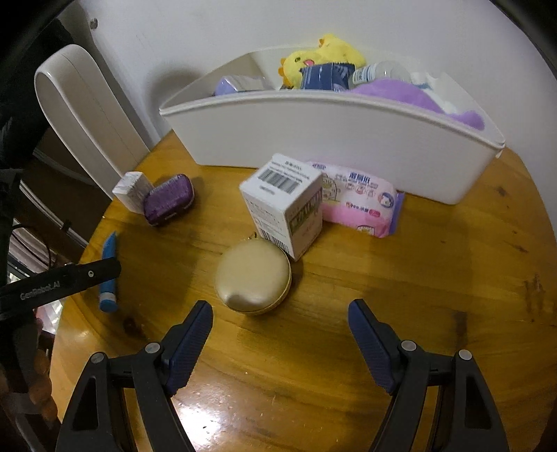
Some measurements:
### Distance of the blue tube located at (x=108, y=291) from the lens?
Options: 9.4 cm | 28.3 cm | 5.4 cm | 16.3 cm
16.3 cm

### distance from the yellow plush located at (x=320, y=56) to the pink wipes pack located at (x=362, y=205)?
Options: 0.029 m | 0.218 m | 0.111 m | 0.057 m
0.218 m

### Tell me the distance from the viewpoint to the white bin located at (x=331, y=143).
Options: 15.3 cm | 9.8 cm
15.3 cm

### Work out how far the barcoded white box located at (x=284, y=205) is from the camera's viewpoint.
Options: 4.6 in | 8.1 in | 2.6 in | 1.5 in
4.6 in

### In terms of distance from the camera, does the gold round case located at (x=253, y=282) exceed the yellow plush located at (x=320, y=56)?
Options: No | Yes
No

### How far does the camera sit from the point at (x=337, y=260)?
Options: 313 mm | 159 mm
159 mm

